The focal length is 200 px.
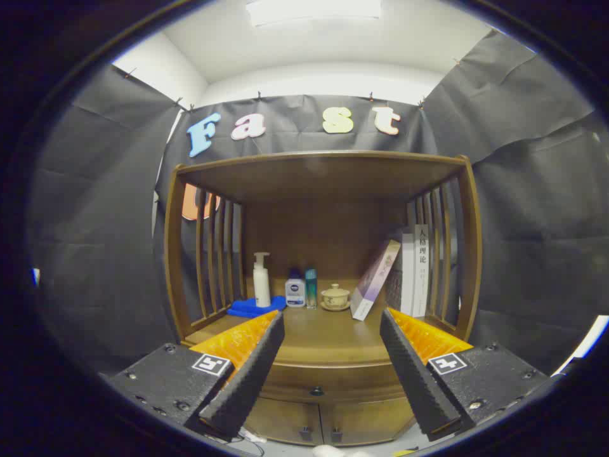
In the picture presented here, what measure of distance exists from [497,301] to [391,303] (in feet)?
1.822

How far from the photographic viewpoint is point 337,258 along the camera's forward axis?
0.609 meters

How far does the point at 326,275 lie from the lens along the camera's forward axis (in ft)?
2.005

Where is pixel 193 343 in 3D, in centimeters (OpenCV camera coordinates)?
(-23.5, 25.6, 29.8)

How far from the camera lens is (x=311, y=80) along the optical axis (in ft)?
3.794

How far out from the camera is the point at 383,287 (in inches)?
22.74

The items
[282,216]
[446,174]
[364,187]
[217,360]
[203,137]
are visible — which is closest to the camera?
[217,360]

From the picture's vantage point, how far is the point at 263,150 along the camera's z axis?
1.063 metres

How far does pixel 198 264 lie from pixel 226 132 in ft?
3.524

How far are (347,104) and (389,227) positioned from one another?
1076 mm

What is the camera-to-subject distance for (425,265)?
41.1 cm

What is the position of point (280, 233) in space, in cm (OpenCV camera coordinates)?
(-7.8, 1.9, 64.4)

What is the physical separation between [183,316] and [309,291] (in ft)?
1.235

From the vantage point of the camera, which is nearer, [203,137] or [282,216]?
[282,216]

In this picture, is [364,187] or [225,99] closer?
[364,187]

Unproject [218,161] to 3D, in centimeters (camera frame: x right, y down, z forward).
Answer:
(-15.7, -13.5, 32.3)

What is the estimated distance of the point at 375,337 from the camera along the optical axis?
1.114ft

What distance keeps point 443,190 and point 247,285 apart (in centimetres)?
64.8

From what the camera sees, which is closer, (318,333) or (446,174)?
(446,174)

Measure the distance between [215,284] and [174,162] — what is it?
42.08 inches

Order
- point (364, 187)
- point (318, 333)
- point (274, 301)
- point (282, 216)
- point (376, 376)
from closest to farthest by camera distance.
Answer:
point (376, 376)
point (318, 333)
point (364, 187)
point (274, 301)
point (282, 216)

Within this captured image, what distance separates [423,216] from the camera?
0.451 metres

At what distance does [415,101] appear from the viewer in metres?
1.080
